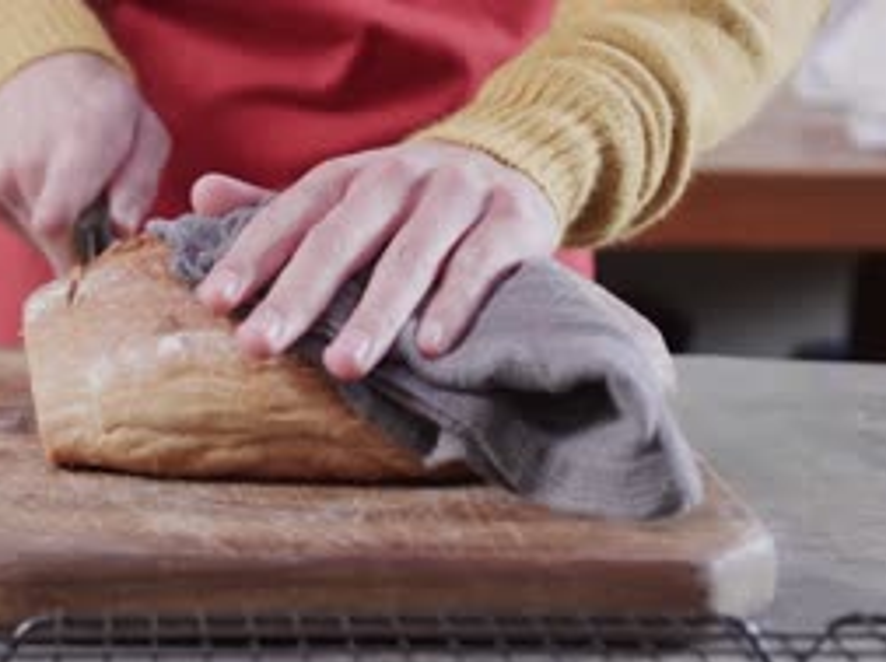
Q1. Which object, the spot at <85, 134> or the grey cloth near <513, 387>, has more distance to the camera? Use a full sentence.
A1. Depth comparison of the spot at <85, 134> and the grey cloth near <513, 387>: the farther is the spot at <85, 134>.

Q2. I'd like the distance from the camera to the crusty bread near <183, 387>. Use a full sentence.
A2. The scene depth at the crusty bread near <183, 387> is 1.21 m.

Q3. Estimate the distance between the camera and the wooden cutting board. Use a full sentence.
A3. The range from the camera to the wooden cutting board is 1.12 m.

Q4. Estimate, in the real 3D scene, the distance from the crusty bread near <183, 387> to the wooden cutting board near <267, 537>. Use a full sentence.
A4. The crusty bread near <183, 387> and the wooden cutting board near <267, 537> sit about 0.12 m from each other.

